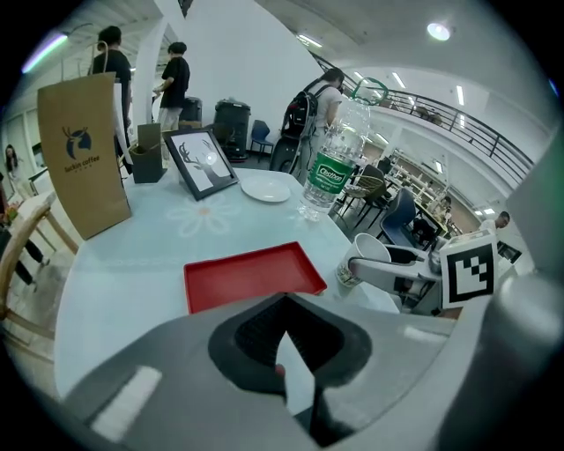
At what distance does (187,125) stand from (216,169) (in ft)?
6.531

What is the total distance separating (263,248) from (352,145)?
26.9 cm

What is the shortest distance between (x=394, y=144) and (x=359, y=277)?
4.942 meters

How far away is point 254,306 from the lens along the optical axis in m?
0.079

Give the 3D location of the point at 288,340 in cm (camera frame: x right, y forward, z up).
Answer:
(0.7, 14.2, -14.7)

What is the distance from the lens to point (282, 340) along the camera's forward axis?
0.139m

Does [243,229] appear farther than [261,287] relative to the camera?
Yes

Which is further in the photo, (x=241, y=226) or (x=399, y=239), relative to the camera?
(x=399, y=239)

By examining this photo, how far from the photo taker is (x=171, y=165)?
28.6cm

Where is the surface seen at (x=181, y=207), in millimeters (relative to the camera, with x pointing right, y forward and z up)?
(-226, 251, 44)

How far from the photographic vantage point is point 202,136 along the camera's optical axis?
302 millimetres

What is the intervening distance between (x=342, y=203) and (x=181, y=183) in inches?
90.73

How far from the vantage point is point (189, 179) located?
10.30 inches

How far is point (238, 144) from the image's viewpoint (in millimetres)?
1917

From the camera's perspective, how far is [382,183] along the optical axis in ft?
3.875

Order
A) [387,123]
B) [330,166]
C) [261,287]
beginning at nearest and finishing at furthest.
1. [261,287]
2. [330,166]
3. [387,123]

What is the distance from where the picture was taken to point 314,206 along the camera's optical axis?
0.319 meters

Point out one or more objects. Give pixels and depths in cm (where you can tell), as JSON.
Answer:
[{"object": "cup", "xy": [346, 272]}, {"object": "tray", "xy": [251, 275], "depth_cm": 19.4}]
